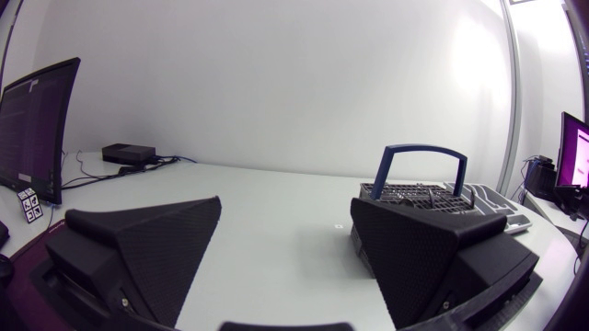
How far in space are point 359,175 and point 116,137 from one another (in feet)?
3.778

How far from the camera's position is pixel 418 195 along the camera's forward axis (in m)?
0.335

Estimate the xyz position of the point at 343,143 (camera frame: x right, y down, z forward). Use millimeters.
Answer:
(227, -24, 795)

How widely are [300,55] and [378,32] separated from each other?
351 mm

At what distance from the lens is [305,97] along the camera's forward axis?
0.755m

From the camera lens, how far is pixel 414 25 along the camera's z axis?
679 mm

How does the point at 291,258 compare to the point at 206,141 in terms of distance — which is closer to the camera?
the point at 291,258

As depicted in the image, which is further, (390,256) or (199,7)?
(199,7)

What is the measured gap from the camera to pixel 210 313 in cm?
18.8

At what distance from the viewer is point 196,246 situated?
8.0cm

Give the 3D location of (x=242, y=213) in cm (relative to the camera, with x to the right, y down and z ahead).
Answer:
(-10.0, 14.8, 46.2)

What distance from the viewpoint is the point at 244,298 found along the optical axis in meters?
0.227

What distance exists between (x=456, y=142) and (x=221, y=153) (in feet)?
3.697

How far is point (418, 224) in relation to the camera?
0.188ft

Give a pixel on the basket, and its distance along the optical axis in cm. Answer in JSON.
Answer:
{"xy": [419, 194], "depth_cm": 34.1}

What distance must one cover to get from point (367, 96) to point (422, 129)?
0.315 m

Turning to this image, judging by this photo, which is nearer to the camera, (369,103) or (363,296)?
(363,296)

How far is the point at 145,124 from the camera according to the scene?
30.21 inches
